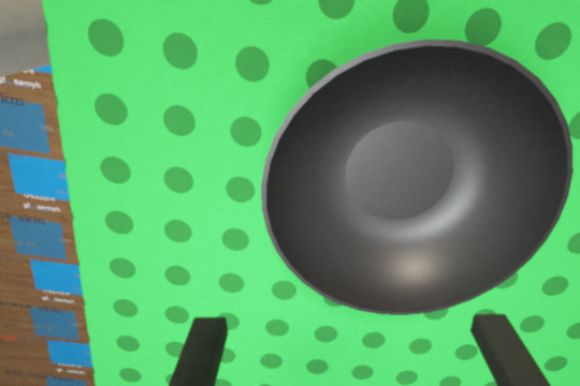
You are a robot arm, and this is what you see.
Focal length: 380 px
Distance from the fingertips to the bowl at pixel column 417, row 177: 17.0 centimetres.
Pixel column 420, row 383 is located 30.8 centimetres from the end effector's fingertips.
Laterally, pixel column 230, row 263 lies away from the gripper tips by 7.4 centimetres left.
